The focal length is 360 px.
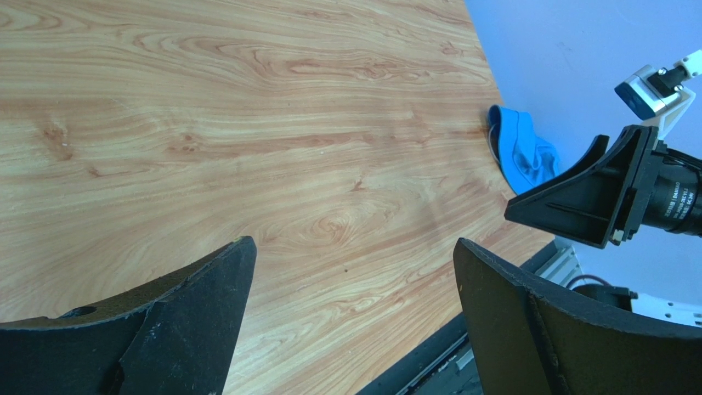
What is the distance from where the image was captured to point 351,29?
1.678ft

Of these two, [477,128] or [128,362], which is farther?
[477,128]

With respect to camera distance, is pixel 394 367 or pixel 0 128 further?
pixel 394 367

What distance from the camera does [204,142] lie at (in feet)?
1.069

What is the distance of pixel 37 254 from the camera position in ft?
0.760

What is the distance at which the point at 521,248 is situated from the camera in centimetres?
65.3

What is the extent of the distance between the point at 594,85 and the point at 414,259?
1.869 feet

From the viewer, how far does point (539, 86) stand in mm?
781

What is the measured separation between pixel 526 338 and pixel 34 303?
28.5cm

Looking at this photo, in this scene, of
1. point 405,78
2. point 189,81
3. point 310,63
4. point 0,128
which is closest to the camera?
point 0,128

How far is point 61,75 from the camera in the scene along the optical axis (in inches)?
10.56

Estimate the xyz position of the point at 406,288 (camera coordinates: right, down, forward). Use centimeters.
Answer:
(6.2, 10.7, 43.8)

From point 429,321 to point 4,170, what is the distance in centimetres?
42.5

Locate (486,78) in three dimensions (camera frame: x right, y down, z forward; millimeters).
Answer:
(282, -264, 766)

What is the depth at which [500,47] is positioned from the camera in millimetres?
821

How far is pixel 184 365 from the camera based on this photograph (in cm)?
8.9

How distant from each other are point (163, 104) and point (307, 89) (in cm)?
16.7
